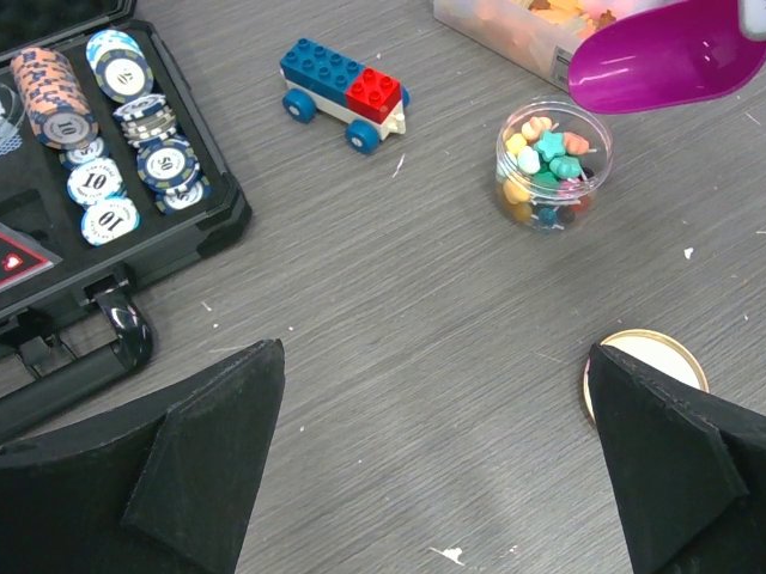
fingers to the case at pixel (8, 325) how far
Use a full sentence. Distance from the claw tips to the case at pixel (8, 325) is estimated at 326 mm.
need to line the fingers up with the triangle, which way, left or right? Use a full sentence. From the hand's current position, the triangle is to the left.
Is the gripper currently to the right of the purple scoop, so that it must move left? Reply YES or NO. NO
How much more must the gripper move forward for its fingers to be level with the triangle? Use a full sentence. To be level with the triangle, the gripper must still advance 153 mm.
